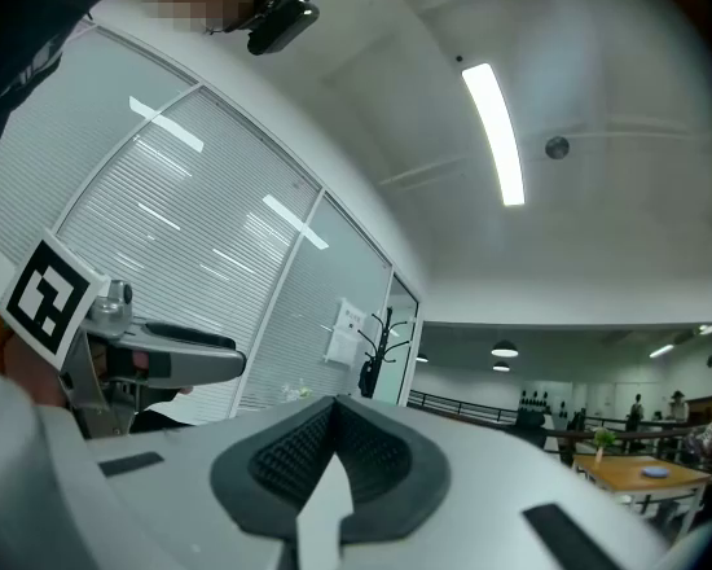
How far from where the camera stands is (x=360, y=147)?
1861 millimetres

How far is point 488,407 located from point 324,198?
694.8cm

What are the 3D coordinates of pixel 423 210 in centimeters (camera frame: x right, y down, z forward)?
(101.9, -111.1, 280.2)

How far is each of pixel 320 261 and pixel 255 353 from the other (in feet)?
2.383

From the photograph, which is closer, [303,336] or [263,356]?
[263,356]

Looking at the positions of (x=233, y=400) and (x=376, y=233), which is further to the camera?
(x=376, y=233)

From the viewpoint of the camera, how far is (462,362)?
554.5 cm

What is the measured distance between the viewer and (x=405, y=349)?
2.390m

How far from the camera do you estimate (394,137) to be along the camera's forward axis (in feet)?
6.518

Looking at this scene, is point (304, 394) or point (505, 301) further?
point (505, 301)

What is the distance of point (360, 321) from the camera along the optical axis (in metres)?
1.588

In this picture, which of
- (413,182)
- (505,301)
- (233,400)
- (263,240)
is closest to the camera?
(233,400)

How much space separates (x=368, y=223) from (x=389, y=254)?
0.412 meters

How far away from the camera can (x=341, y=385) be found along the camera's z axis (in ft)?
4.533

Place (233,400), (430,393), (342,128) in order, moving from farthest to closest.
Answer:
1. (430,393)
2. (342,128)
3. (233,400)

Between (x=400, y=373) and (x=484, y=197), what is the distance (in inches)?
99.94

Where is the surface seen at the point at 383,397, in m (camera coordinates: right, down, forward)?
(0.332, 1.243, 1.983)

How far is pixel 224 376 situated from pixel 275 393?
1.069m

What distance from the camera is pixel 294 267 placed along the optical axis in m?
1.163

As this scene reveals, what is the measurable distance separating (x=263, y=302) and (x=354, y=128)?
78.87 inches

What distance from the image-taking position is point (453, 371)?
19.454 ft

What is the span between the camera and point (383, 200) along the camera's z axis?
208.9cm

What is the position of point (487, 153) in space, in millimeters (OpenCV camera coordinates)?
(1499, -1487, 1807)
